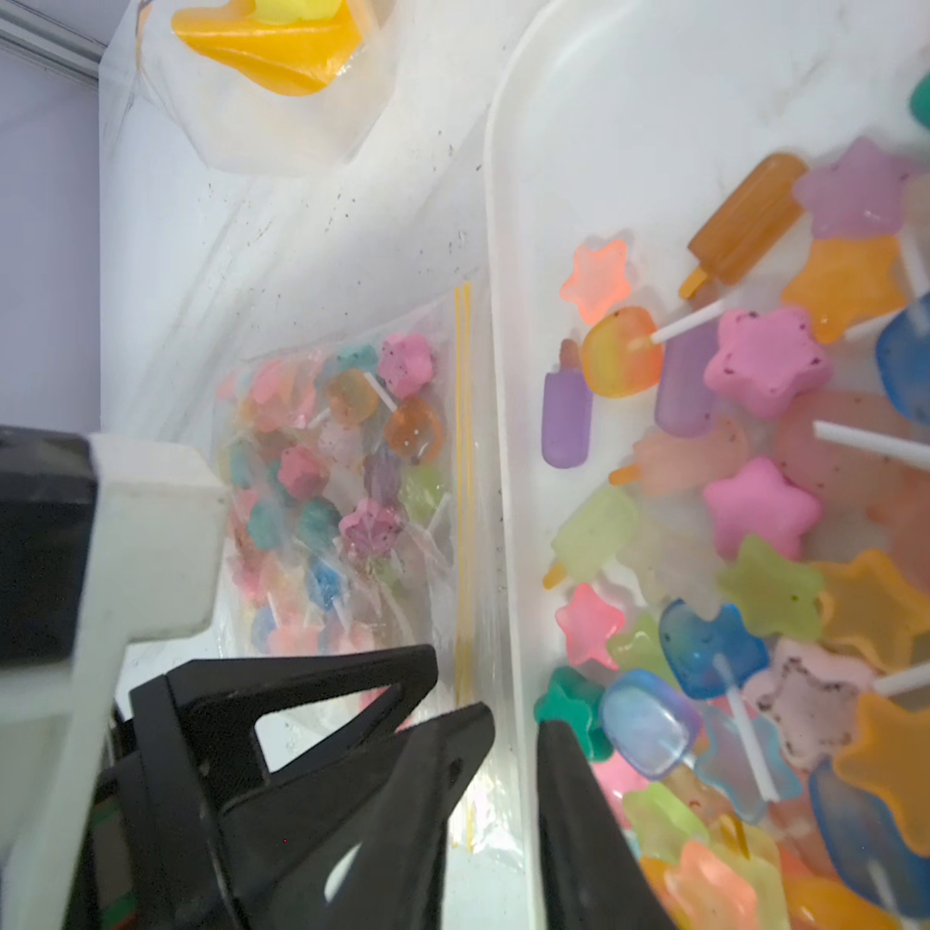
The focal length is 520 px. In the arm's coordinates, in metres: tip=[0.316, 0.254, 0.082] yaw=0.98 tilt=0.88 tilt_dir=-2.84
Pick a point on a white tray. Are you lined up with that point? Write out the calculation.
White tray: at (646, 98)
Where the gripper would land if lowered straight down: (625, 675)
Error right in the picture ≈ 0.003 m
Error up in the picture ≈ 0.142 m
Picture right, in the arm's axes = (cos(yaw), sin(yaw)) = (cos(0.98), sin(0.98)) = (0.557, 0.830)
Picture up, in the arm's axes = (-sin(yaw), cos(yaw)) = (-0.830, 0.557)
Move = error right × picture right + error up × picture up = 0.003 × (0.557, 0.830) + 0.142 × (-0.830, 0.557) = (-0.116, 0.082) m
New position = tip + move = (0.316, 0.254) + (-0.116, 0.082) = (0.200, 0.336) m
Length of the move = √((-0.116)² + 0.082²) = 0.142 m
Lined up (within 0.02 m)? 0.142 ≥ 0.02, so no
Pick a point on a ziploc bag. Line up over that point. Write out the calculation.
Ziploc bag: at (357, 434)
Where the gripper would land if lowered straight down: (625, 675)
Error right in the picture ≈ -0.124 m
Error up in the picture ≈ 0.063 m
Picture right, in the arm's axes = (cos(yaw), sin(yaw)) = (cos(0.98), sin(0.98)) = (0.557, 0.830)
Picture up, in the arm's axes = (-sin(yaw), cos(yaw)) = (-0.830, 0.557)
Move = error right × picture right + error up × picture up = -0.124 × (0.557, 0.830) + 0.063 × (-0.830, 0.557) = (-0.121, -0.068) m
New position = tip + move = (0.316, 0.254) + (-0.121, -0.068) = (0.195, 0.186) m
Length of the move = √((-0.121)² + (-0.068)²) = 0.139 m
Lined up before moving (within 0.02 m)? 0.139 ≥ 0.02, so no
